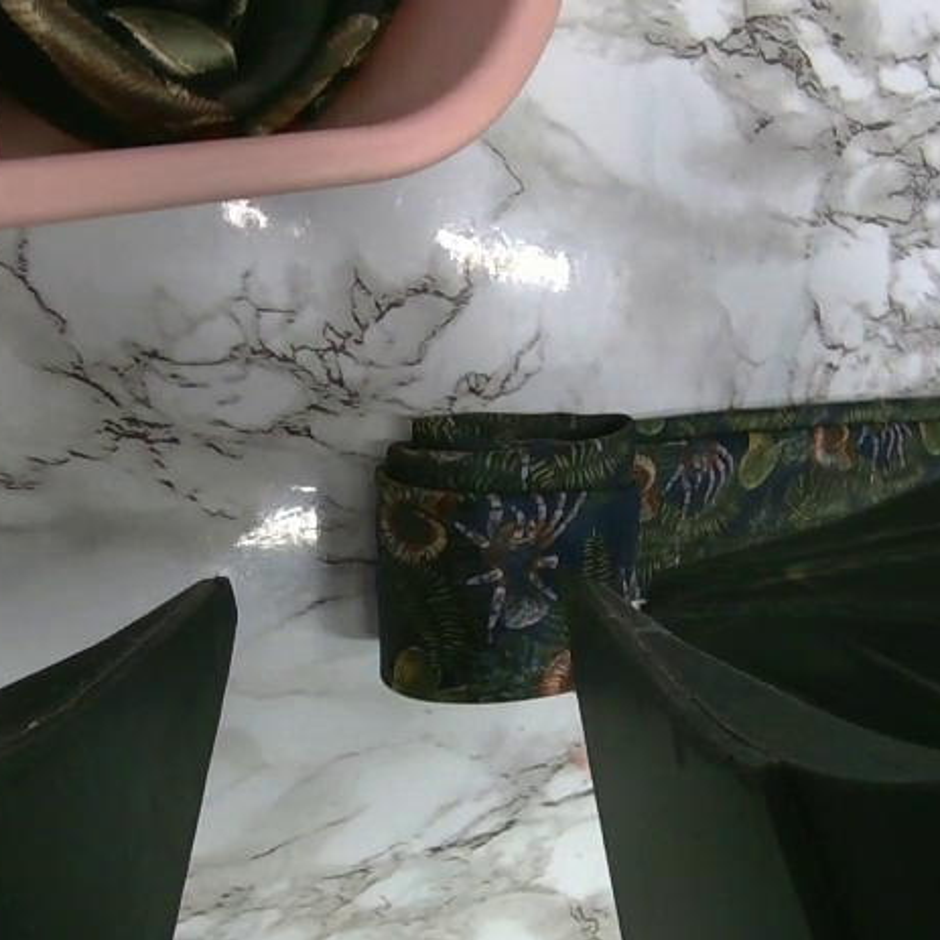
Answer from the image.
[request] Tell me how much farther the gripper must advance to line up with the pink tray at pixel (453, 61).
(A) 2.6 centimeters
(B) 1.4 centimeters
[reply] (B)
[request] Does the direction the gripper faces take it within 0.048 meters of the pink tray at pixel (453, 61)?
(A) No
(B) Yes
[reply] (A)
